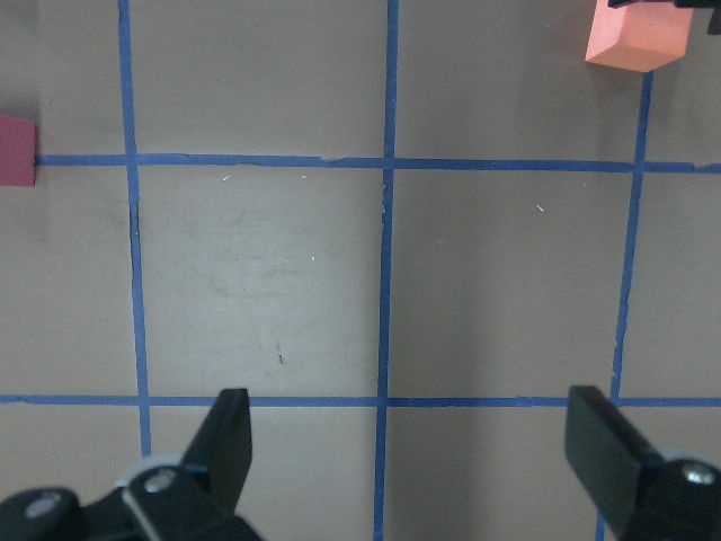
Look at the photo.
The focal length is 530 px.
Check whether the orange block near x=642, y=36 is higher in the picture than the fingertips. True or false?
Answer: True
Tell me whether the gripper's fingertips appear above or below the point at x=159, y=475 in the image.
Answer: Above
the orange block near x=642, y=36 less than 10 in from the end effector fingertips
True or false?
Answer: False
